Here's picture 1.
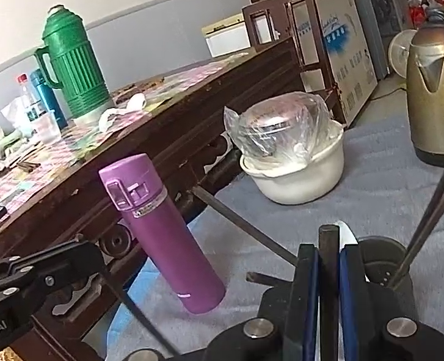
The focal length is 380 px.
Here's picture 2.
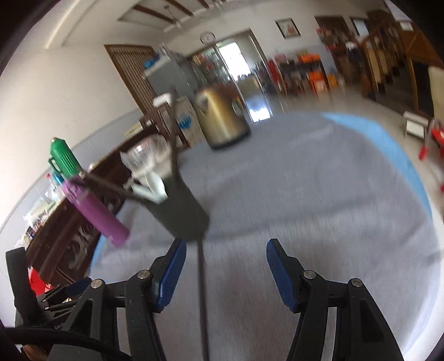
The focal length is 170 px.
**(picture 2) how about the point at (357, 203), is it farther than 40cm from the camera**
no

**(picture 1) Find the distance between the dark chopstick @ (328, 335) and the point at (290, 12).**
Taking depth into account, the dark chopstick @ (328, 335) and the point at (290, 12) are 170.7cm apart.

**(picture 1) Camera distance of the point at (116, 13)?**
The range from the camera to the point at (116, 13) is 170.4cm.

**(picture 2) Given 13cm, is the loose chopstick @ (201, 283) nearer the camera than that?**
no

